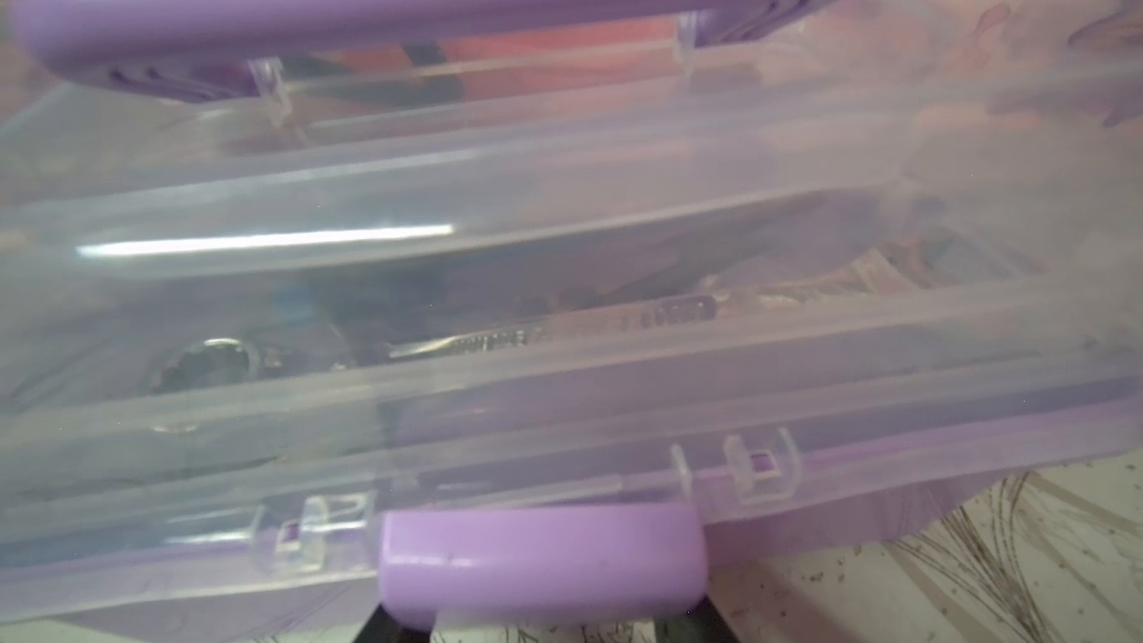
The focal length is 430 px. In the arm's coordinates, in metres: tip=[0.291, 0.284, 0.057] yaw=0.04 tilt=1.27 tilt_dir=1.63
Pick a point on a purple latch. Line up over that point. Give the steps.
Purple latch: pixel (440, 565)
Where the gripper would land: (557, 637)
Error right in the picture ≈ -0.012 m
Error up in the picture ≈ -0.010 m (as if seen from straight overhead; perspective puts the point's pixel above the landing spot)
Picture right, in the arm's axes = (cos(yaw), sin(yaw)) = (cos(0.04), sin(0.04)) = (0.999, 0.040)
Picture up, in the arm's axes = (-sin(yaw), cos(yaw)) = (-0.040, 0.999)
Move = error right · picture right + error up · picture up = -0.012 · (0.999, 0.040) + (-0.010) · (-0.040, 0.999) = (-0.012, -0.010) m
Target = tip + move = (0.291, 0.284) + (-0.012, -0.010) = (0.279, 0.274) m
Length of the move = √((-0.012)² + (-0.010)²) = 0.016 m
Lined up to begin with (within 0.02 m)? 0.016 < 0.02, so yes
